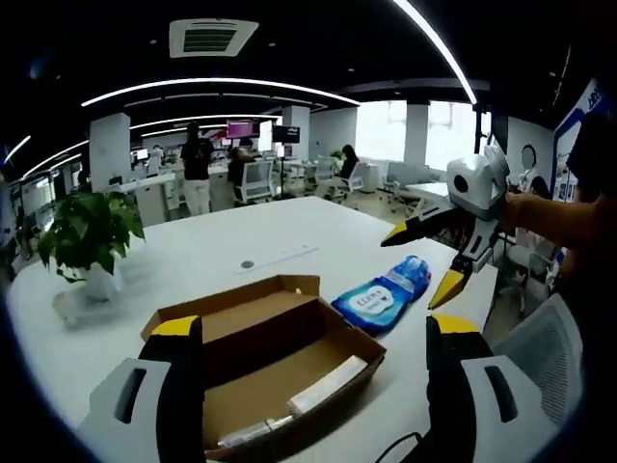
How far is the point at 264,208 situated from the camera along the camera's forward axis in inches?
42.76

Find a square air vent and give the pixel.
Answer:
[212, 37]

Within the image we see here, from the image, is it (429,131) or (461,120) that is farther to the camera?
(429,131)

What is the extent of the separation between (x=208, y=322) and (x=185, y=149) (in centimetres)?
255.2

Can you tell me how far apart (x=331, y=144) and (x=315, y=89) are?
239.7 centimetres

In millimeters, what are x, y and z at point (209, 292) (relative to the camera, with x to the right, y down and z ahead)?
(-265, 159, 444)

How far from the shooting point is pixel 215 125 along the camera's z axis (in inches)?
213.84

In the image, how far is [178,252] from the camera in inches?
23.81

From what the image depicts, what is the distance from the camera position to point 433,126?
3.917 meters

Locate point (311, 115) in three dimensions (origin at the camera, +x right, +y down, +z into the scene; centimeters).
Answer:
(-13.7, -422.4, 673.2)

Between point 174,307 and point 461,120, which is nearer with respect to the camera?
point 174,307

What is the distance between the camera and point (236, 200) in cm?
281.8

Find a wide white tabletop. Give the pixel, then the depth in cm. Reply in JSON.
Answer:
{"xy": [241, 241], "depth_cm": 71.4}

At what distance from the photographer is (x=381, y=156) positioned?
520.5 centimetres

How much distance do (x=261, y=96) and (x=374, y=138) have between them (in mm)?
3446

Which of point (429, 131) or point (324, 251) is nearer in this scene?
point (324, 251)

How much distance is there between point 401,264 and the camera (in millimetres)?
503

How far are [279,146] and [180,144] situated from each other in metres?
3.917

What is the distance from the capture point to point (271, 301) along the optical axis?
0.381 metres
